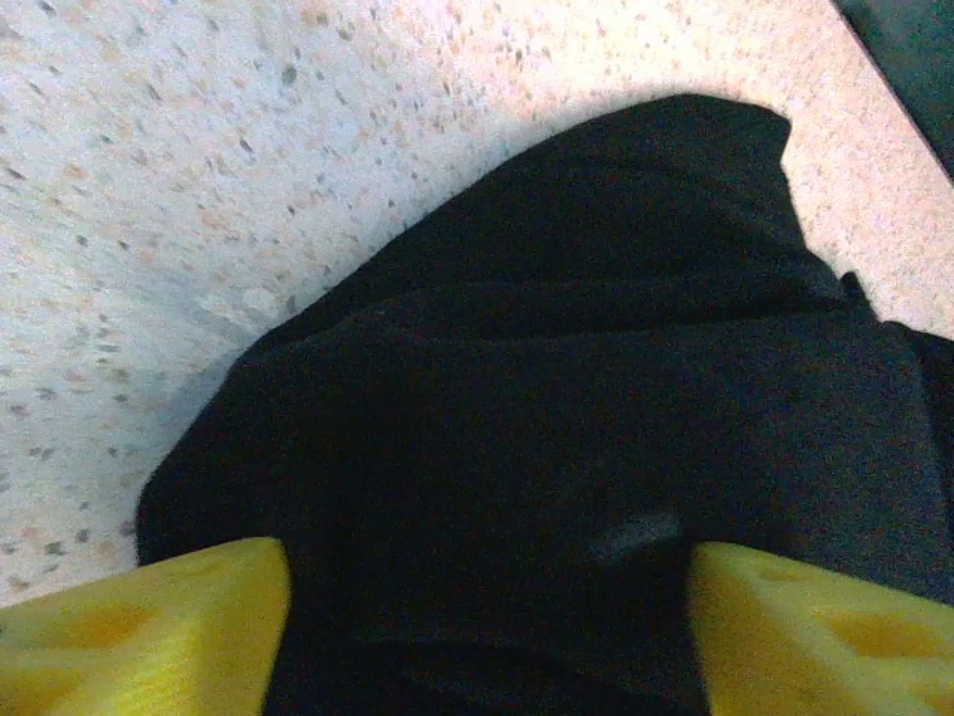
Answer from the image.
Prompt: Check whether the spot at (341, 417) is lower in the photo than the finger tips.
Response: No

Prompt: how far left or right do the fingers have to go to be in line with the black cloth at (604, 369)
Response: Right 0.8 inches

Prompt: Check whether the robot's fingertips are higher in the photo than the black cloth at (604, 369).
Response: No

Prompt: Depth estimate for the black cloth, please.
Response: 3.7 inches

